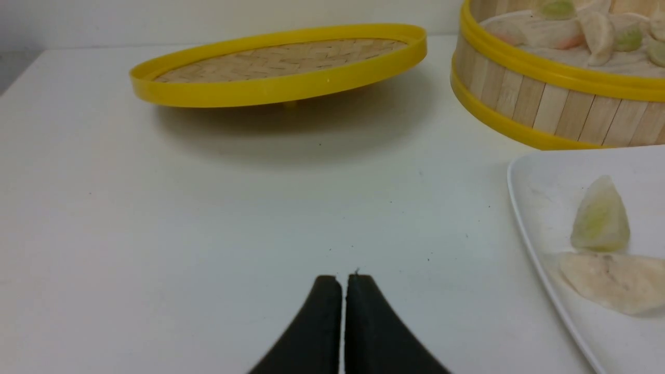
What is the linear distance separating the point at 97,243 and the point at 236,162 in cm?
11.8

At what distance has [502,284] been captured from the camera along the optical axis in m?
0.288

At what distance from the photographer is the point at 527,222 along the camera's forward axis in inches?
12.74

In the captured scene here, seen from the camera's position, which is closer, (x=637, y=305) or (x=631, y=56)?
(x=637, y=305)

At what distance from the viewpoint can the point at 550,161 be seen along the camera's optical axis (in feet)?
1.180

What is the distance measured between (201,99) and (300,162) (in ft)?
0.310

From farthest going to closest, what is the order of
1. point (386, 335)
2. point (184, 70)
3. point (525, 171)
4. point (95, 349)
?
1. point (184, 70)
2. point (525, 171)
3. point (95, 349)
4. point (386, 335)

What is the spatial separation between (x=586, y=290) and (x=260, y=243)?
20.2 centimetres

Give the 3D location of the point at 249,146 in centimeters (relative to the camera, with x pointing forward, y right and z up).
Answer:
(39.7, -7.2, 4.0)

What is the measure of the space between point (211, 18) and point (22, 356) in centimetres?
44.4

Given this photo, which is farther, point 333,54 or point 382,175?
point 333,54

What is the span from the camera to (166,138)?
15.97 inches

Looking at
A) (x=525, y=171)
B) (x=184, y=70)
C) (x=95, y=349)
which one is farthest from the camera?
(x=184, y=70)

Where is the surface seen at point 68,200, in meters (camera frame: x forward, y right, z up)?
(0.344, -0.194, -0.005)

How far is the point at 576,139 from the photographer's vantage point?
14.93 inches

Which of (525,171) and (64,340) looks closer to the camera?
(64,340)

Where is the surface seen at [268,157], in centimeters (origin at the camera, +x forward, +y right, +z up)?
(38.6, -5.4, 2.9)

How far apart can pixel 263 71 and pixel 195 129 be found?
102 millimetres

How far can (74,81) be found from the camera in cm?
48.4

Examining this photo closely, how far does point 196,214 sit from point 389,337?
0.271 metres

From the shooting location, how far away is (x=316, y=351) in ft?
0.263

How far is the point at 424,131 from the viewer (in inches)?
16.41

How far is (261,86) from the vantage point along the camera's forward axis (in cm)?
31.4
